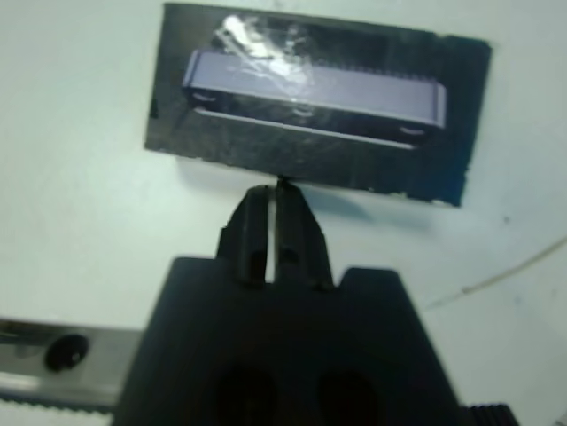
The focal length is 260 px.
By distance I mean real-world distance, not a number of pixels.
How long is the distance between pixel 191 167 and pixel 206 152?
0.089ft

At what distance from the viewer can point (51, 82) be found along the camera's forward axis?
0.426 feet

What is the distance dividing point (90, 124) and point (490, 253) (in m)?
0.20

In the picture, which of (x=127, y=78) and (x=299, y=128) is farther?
(x=127, y=78)

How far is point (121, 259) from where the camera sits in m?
0.14

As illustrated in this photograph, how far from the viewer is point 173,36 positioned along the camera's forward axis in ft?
0.34

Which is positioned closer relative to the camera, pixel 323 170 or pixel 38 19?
pixel 323 170

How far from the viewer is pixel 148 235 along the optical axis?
0.444ft

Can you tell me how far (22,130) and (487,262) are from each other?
0.24m

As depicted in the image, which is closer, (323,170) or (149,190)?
(323,170)

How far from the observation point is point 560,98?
0.11 m

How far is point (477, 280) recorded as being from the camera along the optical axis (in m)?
0.12

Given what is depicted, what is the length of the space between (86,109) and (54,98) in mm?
19

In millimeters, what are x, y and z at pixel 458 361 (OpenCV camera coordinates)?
(90, 70, 123)

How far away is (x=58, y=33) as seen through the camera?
0.13 metres

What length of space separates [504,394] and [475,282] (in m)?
0.06

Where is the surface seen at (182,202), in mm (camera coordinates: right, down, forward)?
(-44, -6, 133)

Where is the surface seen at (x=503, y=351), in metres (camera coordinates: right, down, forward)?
(0.110, 0.065, 0.120)

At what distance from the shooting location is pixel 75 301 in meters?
0.14

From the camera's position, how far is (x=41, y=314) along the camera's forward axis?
14.7cm
